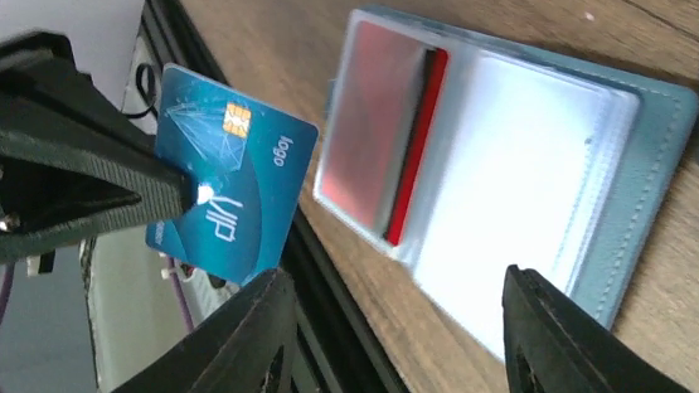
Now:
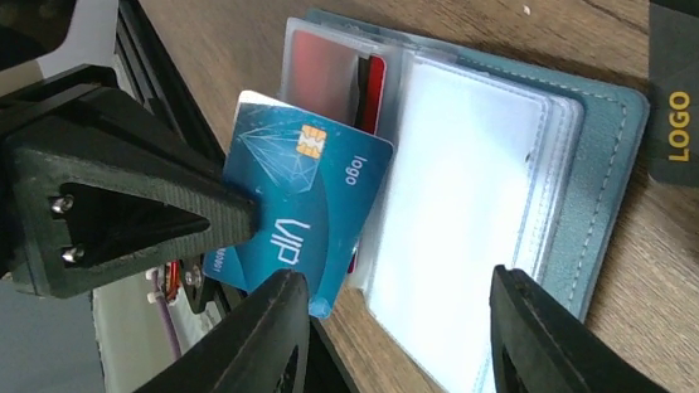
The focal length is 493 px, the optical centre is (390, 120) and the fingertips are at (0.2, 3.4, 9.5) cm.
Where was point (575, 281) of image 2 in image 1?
[622, 251]
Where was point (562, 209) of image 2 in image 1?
[615, 188]
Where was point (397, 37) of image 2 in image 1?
[459, 33]
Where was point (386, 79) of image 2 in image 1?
[448, 70]
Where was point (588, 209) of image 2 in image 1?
[639, 188]
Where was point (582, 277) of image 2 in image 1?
[628, 247]
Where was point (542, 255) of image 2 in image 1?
[593, 227]
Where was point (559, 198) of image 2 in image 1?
[613, 178]
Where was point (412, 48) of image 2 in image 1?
[474, 44]
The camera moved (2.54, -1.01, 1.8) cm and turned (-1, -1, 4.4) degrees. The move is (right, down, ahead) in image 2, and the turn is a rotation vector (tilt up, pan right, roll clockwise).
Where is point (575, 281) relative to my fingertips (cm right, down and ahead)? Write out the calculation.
In image 1: (622, 251)
Lens distortion: small
Without the rotation = (622, 251) rotated by (1, 1, -4.4) degrees = (641, 224)
Parallax in x = 641 − 575 = 66 px
Pixels from centre = 641 − 390 = 251 px
Depth = (focal length × move right − pixels from centre × move ahead) ÷ parallax = (493 × 2.54 − 251 × 1.8) ÷ 66 = (1252.22 − 451.8) ÷ 66 = 800.42 ÷ 66 = 12.1 cm
Right of the camera = (x − centre x) × depth ÷ focal length = (575 − 390) × 12.1 ÷ 493 = 4.5 cm
Down from the camera = (y − centre y) × depth ÷ focal length = (281 − 120) × 12.1 ÷ 493 = 4.0 cm
From the fingertips = (right, down, depth) − fingertips = (4.5, 4.0, 12.1) − (0.2, 3.4, 9.5) = (4.3, 0.6, 2.6) cm
Is that point where the fingertips would close? no
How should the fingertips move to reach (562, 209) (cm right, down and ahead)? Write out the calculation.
In image 1: (615, 188)
Lens distortion: small
Without the rotation = (615, 188) rotated by (1, 1, -4.4) degrees = (629, 162)
Parallax in x = 629 − 562 = 67 px
Pixels from centre = 629 − 390 = 239 px
Depth = (focal length × move right − pixels from centre × move ahead) ÷ parallax = (493 × 2.54 − 239 × 1.8) ÷ 67 = (1252.22 − 430.2) ÷ 67 = 822.02 ÷ 67 = 12.3 cm
Right of the camera = (x − centre x) × depth ÷ focal length = (562 − 390) × 12.3 ÷ 493 = 4.3 cm
Down from the camera = (y − centre y) × depth ÷ focal length = (209 − 120) × 12.3 ÷ 493 = 2.2 cm
From the fingertips = (right, down, depth) − fingertips = (4.3, 2.2, 12.3) − (0.2, 3.4, 9.5) = (4.1, -1.2, 2.8) cm
Is that point where the fingertips would close? no
